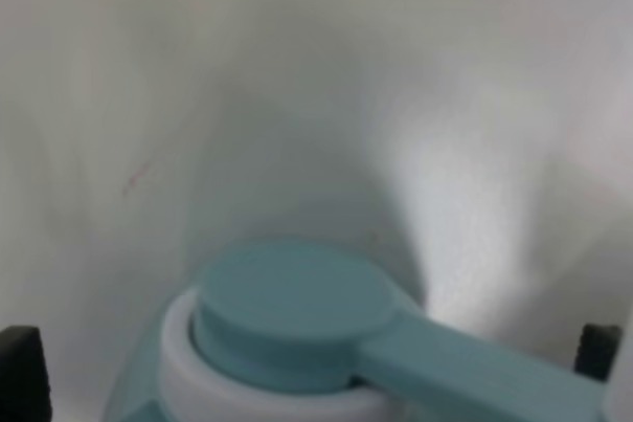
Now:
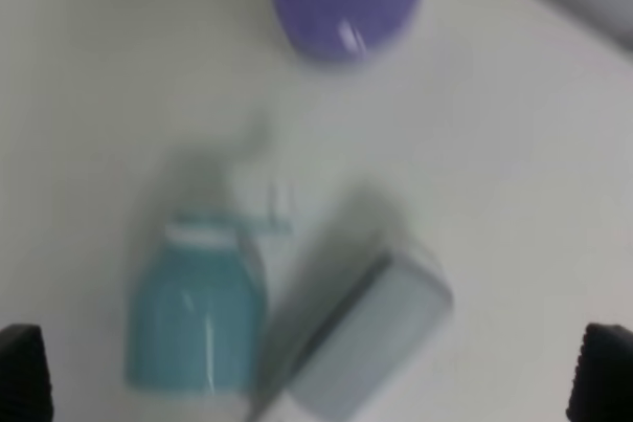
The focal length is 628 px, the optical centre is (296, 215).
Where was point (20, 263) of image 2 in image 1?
out of view
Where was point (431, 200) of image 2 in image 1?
out of view
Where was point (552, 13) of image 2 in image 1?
out of view
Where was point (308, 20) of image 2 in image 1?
out of view
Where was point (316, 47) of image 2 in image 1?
out of view
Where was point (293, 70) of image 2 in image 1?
out of view
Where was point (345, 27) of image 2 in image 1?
out of view
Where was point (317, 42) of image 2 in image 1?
out of view
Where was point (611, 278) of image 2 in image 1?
out of view
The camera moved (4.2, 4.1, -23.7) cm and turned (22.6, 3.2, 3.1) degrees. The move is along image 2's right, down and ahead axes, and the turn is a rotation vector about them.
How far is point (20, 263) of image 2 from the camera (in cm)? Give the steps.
Match in image 1: out of view, so can't triangulate
Depth by eye: about 37.7 cm
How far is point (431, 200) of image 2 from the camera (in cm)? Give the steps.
Match in image 1: out of view, so can't triangulate
Depth by eye: about 38.1 cm
